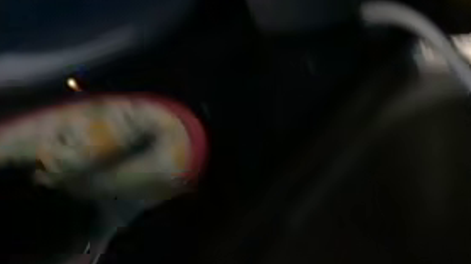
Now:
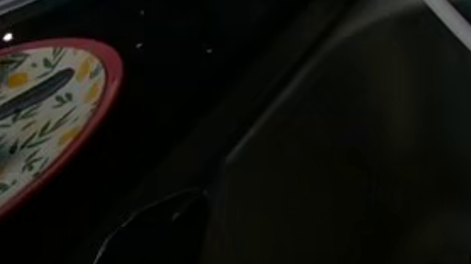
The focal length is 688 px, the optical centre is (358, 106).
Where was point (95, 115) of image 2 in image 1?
[182, 172]
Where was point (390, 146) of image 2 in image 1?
[426, 217]
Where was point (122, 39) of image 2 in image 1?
[193, 100]
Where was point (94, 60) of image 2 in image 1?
[173, 118]
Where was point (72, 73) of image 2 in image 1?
[153, 129]
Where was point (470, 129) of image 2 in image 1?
out of view
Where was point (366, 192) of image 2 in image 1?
[401, 259]
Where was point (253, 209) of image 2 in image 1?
out of view
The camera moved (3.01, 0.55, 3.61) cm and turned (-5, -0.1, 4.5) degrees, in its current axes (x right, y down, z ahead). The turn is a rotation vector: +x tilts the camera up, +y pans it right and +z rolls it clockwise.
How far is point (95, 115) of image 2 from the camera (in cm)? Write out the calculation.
Same point in image 1: (182, 172)
Lens distortion: small
Corrected for the turn = (182, 172) rotated by (5, 0.1, -4.5) degrees = (188, 125)
Parallax in x = 188 - 95 = 93 px
Pixels from centre = 188 - 358 = -170 px
Depth = (focal length * move right - pixels from centre * move ahead) / parallax = (688 * 3.01 - (-170) * 3.61) / 93 = (2070.88 - (-613.7)) / 93 = 2684.58 / 93 = 28.9 cm
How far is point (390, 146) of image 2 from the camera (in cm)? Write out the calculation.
Same point in image 1: (426, 217)
Lens distortion: small
Corrected for the turn = (426, 217) rotated by (5, 0.1, -4.5) degrees = (433, 151)
Parallax in x = 433 - 390 = 43 px
Pixels from centre = 433 - 358 = 75 px
Depth = (focal length * move right - pixels from centre * move ahead) / parallax = (688 * 3.01 - 75 * 3.61) / 43 = (2070.88 - 270.75) / 43 = 1800.13 / 43 = 41.9 cm
